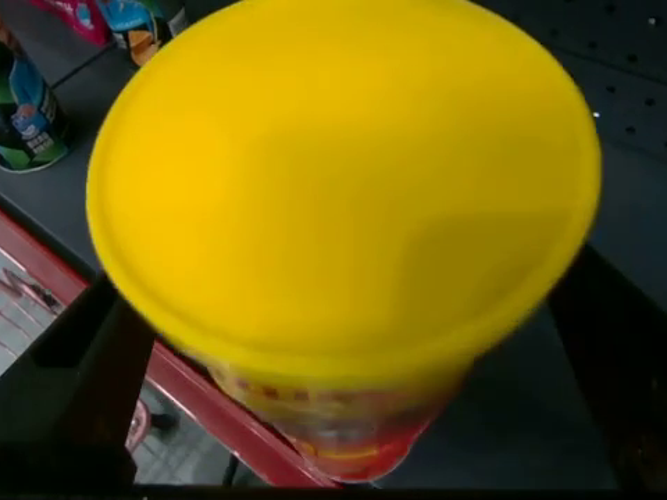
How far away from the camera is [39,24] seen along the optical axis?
45.8 cm

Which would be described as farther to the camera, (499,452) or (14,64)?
(14,64)

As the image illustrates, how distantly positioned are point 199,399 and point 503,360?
17.4 centimetres

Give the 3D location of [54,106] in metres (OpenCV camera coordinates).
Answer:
(-0.211, -0.109, 0.339)

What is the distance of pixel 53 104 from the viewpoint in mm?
340

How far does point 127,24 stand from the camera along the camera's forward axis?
35.1cm

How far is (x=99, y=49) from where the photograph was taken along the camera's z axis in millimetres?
428

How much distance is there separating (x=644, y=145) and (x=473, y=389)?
0.219 m

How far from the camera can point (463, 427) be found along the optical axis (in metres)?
0.237

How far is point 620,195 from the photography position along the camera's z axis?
0.313 m

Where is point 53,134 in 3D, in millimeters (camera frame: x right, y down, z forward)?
(-212, -88, 340)

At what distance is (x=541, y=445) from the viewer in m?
0.232

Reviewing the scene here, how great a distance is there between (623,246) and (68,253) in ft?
1.189

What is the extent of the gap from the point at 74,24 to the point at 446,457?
0.494 m

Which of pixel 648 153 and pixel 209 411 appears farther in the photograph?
pixel 648 153

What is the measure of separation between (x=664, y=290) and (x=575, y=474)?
12.6cm

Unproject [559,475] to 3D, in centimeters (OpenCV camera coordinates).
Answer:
(10.9, 10.9, 22.5)

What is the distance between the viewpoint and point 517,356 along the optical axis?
25.6 centimetres

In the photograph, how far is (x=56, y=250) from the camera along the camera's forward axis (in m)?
0.313

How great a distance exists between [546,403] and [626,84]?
215 millimetres

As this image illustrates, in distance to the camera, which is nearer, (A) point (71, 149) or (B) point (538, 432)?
(B) point (538, 432)
